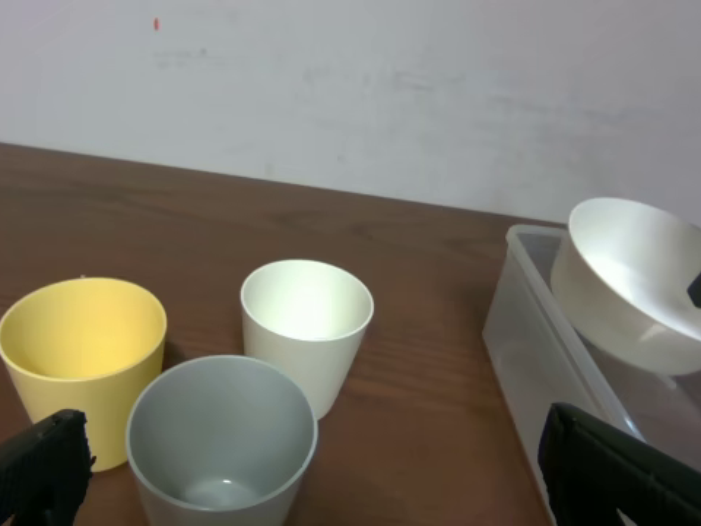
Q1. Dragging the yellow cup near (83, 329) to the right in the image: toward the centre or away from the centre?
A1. toward the centre

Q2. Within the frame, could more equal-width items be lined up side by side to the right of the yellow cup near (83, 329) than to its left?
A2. yes

